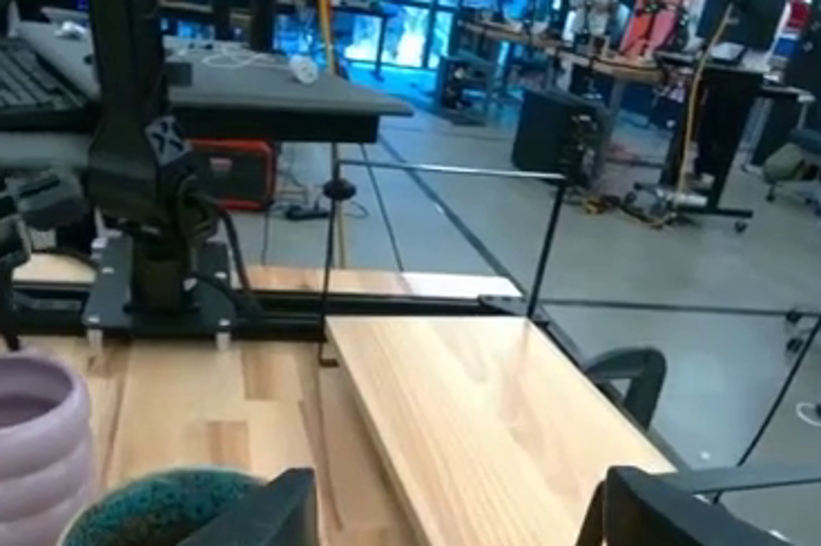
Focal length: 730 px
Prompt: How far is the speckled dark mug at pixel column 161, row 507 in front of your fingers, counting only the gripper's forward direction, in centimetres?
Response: 17.5 centimetres

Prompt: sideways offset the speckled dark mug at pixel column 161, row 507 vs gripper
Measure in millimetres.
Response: Left by 114 millimetres

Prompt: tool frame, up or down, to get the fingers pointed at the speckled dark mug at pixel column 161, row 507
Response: Down

